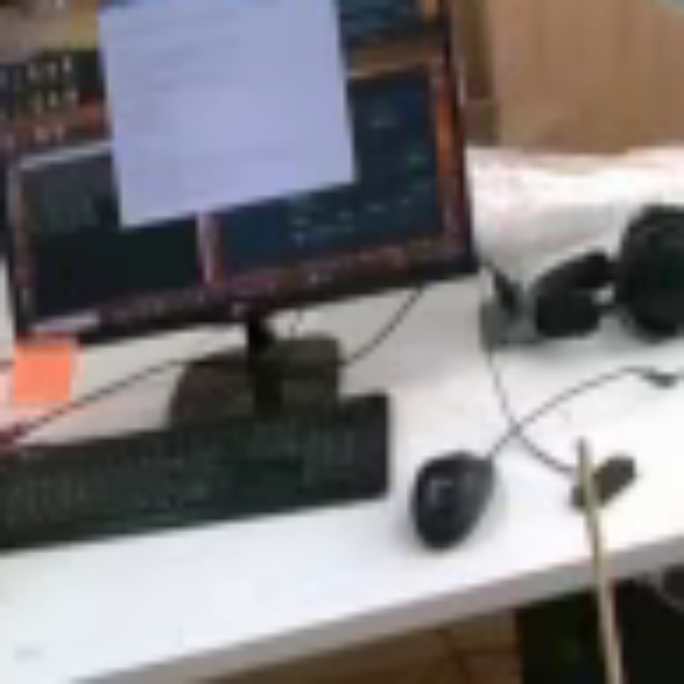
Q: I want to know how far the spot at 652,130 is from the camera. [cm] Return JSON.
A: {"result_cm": 256.8}
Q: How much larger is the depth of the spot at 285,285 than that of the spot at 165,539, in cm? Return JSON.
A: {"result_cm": 17.9}
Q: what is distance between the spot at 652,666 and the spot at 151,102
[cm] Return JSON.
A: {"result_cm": 77.7}
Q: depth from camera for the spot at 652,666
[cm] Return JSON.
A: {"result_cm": 121.2}
